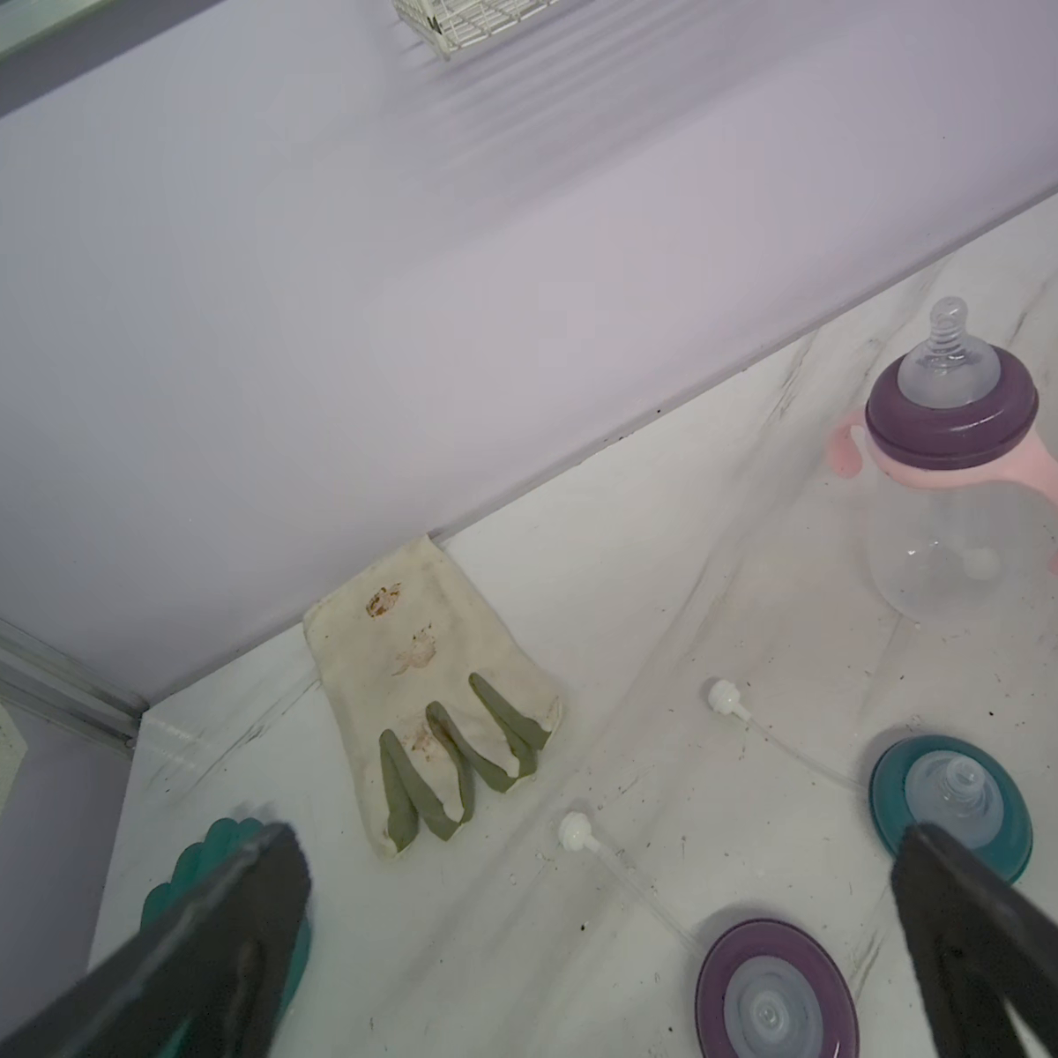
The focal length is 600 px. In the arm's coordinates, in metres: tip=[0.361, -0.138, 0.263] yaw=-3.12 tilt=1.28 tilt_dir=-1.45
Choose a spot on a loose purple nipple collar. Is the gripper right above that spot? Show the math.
Loose purple nipple collar: at (775, 999)
Where the gripper would land: (789, 1053)
Offset right in the image ~ 0.000 m
Offset up in the image ~ 0.014 m
Image right, in the arm's axes = (cos(yaw), sin(yaw)) = (cos(-3.12), sin(-3.12)) = (-1.000, -0.022)
Image up, in the arm's axes = (-sin(yaw), cos(yaw)) = (0.022, -1.000)
Move = offset right * image right + offset up * image up = 0.000 * (-1.000, -0.022) + 0.014 * (0.022, -1.000) = (0.000, -0.014) m
Goal = tip + move = (0.361, -0.138) + (0.000, -0.014) = (0.361, -0.152) m
Distance to move = sqrt(0.000**2 + (-0.014)**2) = 0.014 m
Lined up (within 0.02 m)? 0.014 < 0.02, so yes
